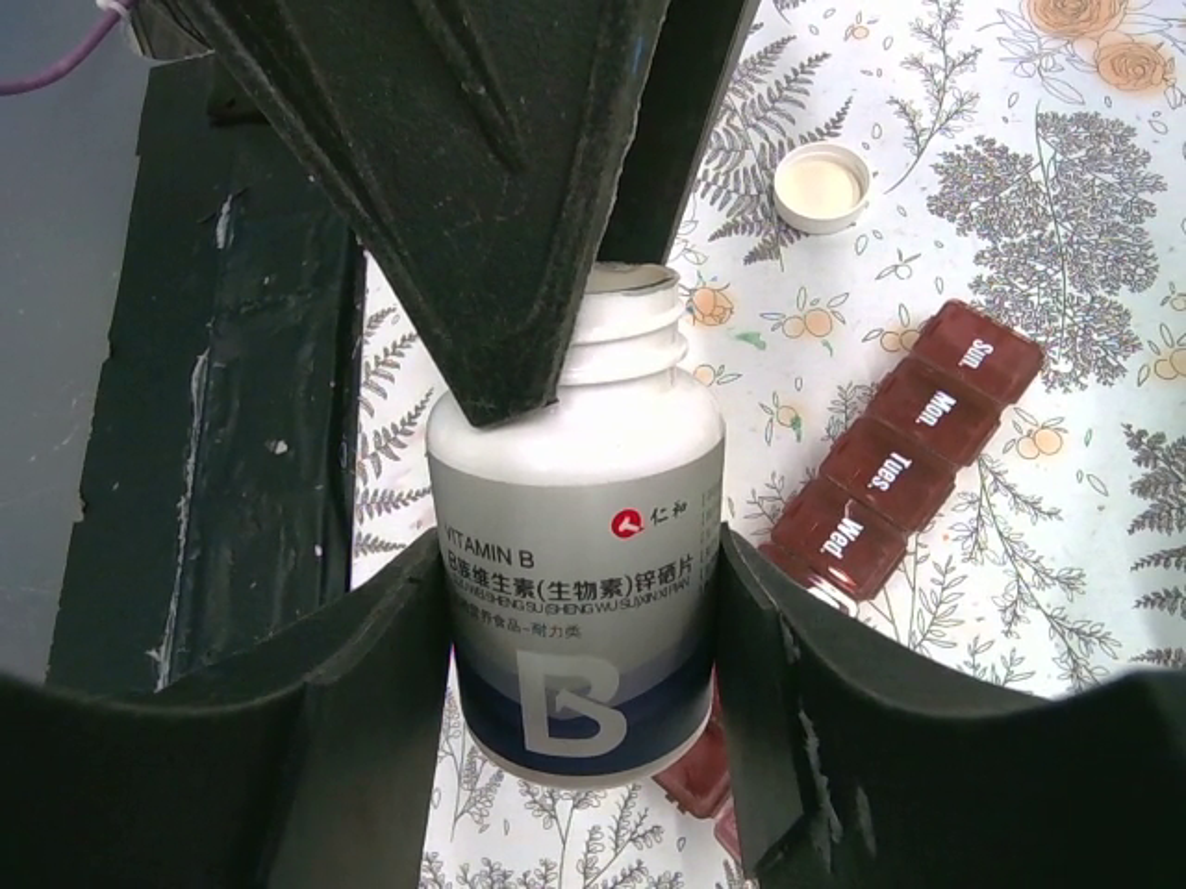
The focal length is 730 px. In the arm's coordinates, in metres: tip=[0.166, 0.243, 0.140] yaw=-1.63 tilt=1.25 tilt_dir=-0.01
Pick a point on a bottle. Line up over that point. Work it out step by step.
Bottle: pixel (579, 510)
Where the gripper would land: (586, 546)
Offset right in the image ≈ 0.006 m
Offset up in the image ≈ -0.007 m (measured in the arm's xy plane; from this camera angle, the point appears above the landing spot)
Image right, in the arm's axes = (cos(yaw), sin(yaw)) = (cos(-1.63), sin(-1.63)) = (-0.059, -0.998)
Image up, in the arm's axes = (-sin(yaw), cos(yaw)) = (0.998, -0.059)
Move = offset right × image right + offset up × image up = 0.006 × (-0.059, -0.998) + (-0.007) × (0.998, -0.059) = (-0.007, -0.006) m
Target = tip + move = (0.166, 0.243) + (-0.007, -0.006) = (0.159, 0.237) m
Length of the move = √((-0.007)² + (-0.006)²) = 0.009 m
Lined up before moving (within 0.02 m)? 0.009 < 0.02, so yes
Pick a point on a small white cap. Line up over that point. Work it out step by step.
Small white cap: pixel (821, 180)
Where the gripper would land: (586, 546)
Offset right in the image ≈ 0.083 m
Offset up in the image ≈ 0.188 m
Image right, in the arm's axes = (cos(yaw), sin(yaw)) = (cos(-1.63), sin(-1.63)) = (-0.059, -0.998)
Image up, in the arm's axes = (-sin(yaw), cos(yaw)) = (0.998, -0.059)
Move = offset right × image right + offset up × image up = 0.083 × (-0.059, -0.998) + 0.188 × (0.998, -0.059) = (0.183, -0.094) m
Target = tip + move = (0.166, 0.243) + (0.183, -0.094) = (0.349, 0.149) m
Length of the move = √(0.183² + (-0.094)²) = 0.206 m
Lined up before moving (within 0.02 m)? 0.206 ≥ 0.02, so no
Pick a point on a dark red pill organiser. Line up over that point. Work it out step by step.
Dark red pill organiser: pixel (933, 415)
Where the gripper would land: (586, 546)
Offset right in the image ≈ 0.105 m
Offset up in the image ≈ 0.067 m
Image right, in the arm's axes = (cos(yaw), sin(yaw)) = (cos(-1.63), sin(-1.63)) = (-0.059, -0.998)
Image up, in the arm's axes = (-sin(yaw), cos(yaw)) = (0.998, -0.059)
Move = offset right × image right + offset up × image up = 0.105 × (-0.059, -0.998) + 0.067 × (0.998, -0.059) = (0.061, -0.109) m
Target = tip + move = (0.166, 0.243) + (0.061, -0.109) = (0.227, 0.134) m
Length of the move = √(0.061² + (-0.109)²) = 0.125 m
Lined up before moving (within 0.02 m)? 0.125 ≥ 0.02, so no
